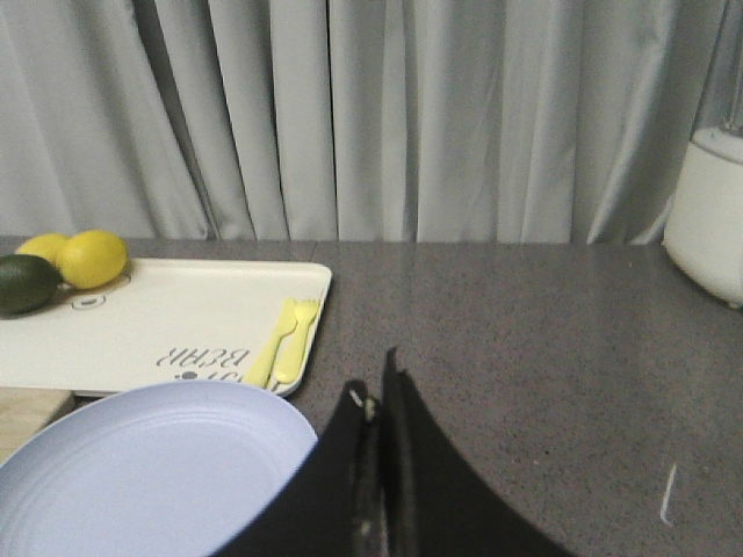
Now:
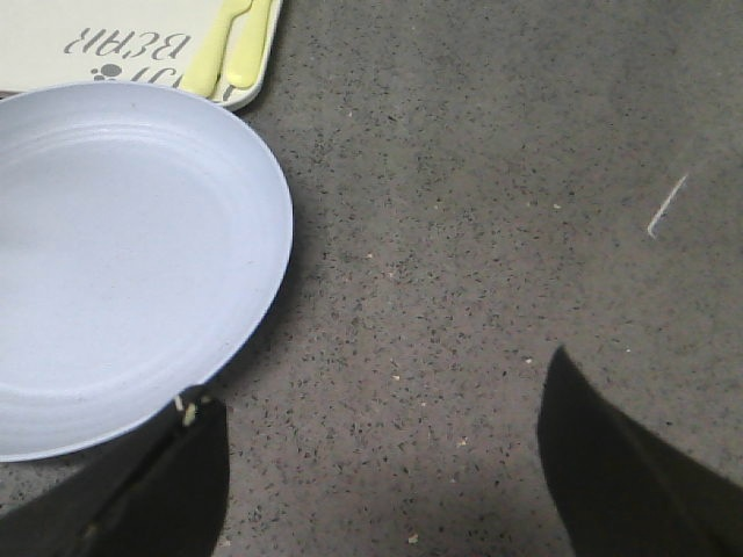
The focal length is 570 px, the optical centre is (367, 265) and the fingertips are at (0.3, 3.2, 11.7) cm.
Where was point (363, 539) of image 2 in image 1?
out of view
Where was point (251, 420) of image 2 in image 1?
out of view
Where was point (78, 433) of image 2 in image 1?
out of view
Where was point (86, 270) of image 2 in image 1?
[159, 520]
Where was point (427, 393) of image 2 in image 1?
out of view
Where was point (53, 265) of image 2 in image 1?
[135, 517]
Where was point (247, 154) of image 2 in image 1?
[291, 427]
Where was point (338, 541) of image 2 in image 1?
out of view
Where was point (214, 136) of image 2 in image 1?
[265, 415]
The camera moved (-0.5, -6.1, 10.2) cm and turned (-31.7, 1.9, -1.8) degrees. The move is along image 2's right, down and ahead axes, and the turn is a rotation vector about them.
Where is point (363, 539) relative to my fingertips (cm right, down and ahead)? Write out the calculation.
In image 1: out of view, so can't triangulate
Estimated depth ≈ 24.6 cm
Right of the camera = (x − centre x) × depth / focal length = (363 − 367) × 24.6 / 570 = -0.2 cm
Down from the camera = (y − centre y) × depth / focal length = (539 − 265) × 24.6 / 570 = 11.8 cm
Offset = (right, down, depth) − fingertips = (-0.2, 11.8, 24.6) − (0.3, 3.2, 11.7) = (-0.5, 8.6, 12.9) cm
Between the fingers? no
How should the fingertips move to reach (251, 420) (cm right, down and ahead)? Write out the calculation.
In image 1: out of view, so can't triangulate
Estimated depth ≈ 27.1 cm
Right of the camera = (x − centre x) × depth / focal length = (251 − 367) × 27.1 / 570 = -5.5 cm
Down from the camera = (y − centre y) × depth / focal length = (420 − 265) × 27.1 / 570 = 7.4 cm
Offset = (right, down, depth) − fingertips = (-5.5, 7.4, 27.1) − (0.3, 3.2, 11.7) = (-5.8, 4.2, 15.4) cm
Between the fingers? no
